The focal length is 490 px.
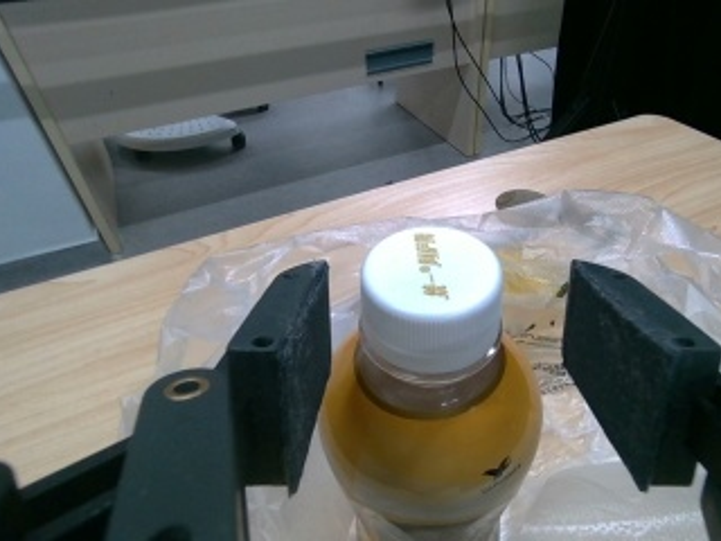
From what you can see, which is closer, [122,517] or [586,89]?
[122,517]

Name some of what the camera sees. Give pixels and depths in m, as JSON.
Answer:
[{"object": "bottle", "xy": [431, 382], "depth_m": 0.102}, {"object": "plastic bag", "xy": [708, 294], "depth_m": 0.232}]

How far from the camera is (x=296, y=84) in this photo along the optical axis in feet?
4.424

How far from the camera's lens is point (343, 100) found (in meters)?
2.156

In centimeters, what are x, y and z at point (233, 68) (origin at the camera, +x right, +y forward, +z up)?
(-32.1, 126.9, 51.4)

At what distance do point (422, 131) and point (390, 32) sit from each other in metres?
0.571

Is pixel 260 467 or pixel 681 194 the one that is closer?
pixel 260 467

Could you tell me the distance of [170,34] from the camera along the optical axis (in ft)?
3.865

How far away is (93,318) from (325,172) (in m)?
1.401

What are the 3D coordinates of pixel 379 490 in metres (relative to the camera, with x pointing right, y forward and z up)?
(0.005, 0.113, -0.051)

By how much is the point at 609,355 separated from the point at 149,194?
5.752ft

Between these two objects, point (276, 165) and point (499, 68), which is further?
point (276, 165)

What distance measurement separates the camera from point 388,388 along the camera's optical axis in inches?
4.24

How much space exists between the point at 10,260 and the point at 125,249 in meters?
0.264

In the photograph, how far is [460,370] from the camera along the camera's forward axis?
3.98 inches

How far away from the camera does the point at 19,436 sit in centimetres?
27.5

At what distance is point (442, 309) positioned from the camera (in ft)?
0.303

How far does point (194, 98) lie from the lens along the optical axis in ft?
4.194
